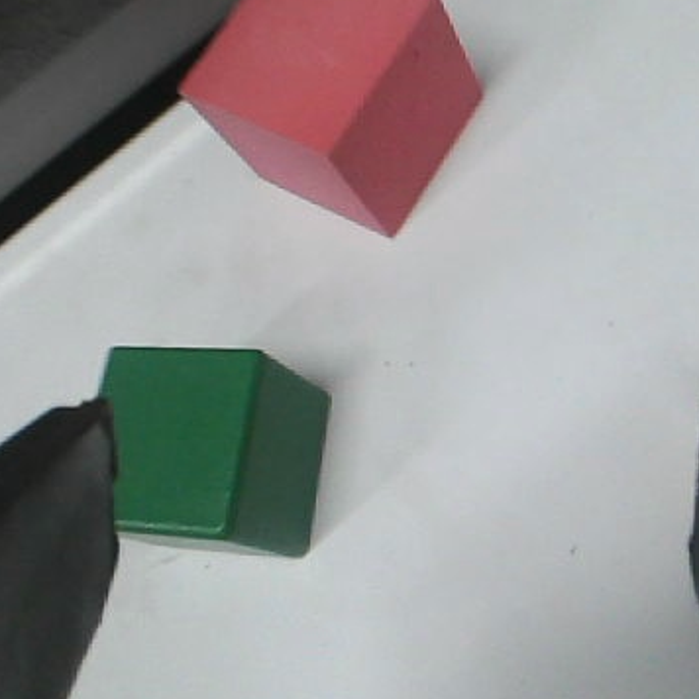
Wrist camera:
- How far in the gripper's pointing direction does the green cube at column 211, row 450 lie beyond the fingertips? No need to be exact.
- about 4 in
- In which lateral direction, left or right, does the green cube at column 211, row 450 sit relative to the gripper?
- left
